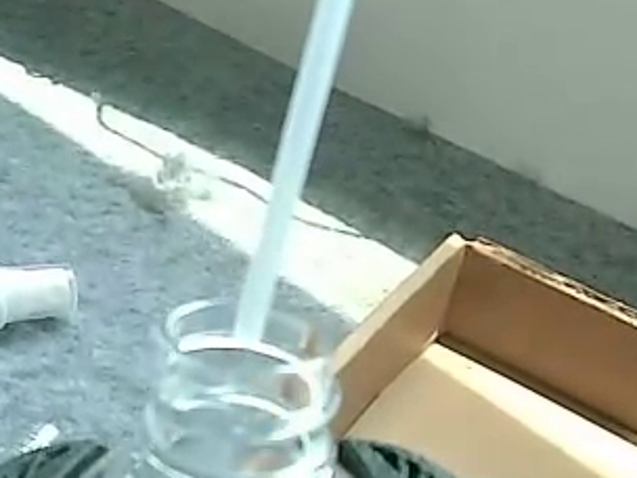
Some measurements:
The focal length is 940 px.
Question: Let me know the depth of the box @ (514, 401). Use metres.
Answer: Maybe 0.329 m.

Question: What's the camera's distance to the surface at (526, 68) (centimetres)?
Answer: Depth: 46.6 cm.

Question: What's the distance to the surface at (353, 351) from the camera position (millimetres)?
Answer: 269 mm, roughly.

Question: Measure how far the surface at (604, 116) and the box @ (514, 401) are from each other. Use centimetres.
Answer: 18.0 cm or so.

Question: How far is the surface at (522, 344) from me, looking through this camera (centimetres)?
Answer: Estimated at 33.9 cm.

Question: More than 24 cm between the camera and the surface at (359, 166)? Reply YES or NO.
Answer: YES

